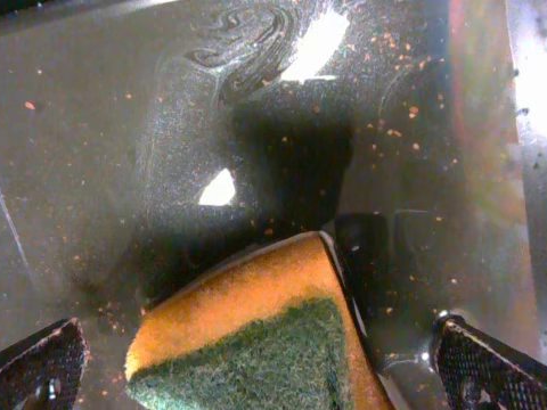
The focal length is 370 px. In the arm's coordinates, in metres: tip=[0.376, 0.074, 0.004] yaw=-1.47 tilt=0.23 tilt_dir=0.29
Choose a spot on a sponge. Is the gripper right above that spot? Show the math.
Sponge: at (246, 345)
Spot straight below the gripper: (259, 339)
Offset right in the picture ≈ -0.002 m
Offset up in the picture ≈ 0.008 m
Picture right, in the arm's axes = (cos(yaw), sin(yaw)) = (cos(-1.47), sin(-1.47)) = (0.101, -0.995)
Picture up, in the arm's axes = (-sin(yaw), cos(yaw)) = (0.995, 0.101)
Move = offset right · picture right + offset up · picture up = -0.002 · (0.101, -0.995) + 0.008 · (0.995, 0.101) = (0.008, 0.003) m
Target = tip + move = (0.376, 0.074) + (0.008, 0.003) = (0.384, 0.077) m
Distance to move = √(0.008² + 0.003²) = 0.009 m
Lined up (within 0.02 m)? 0.009 < 0.02, so yes
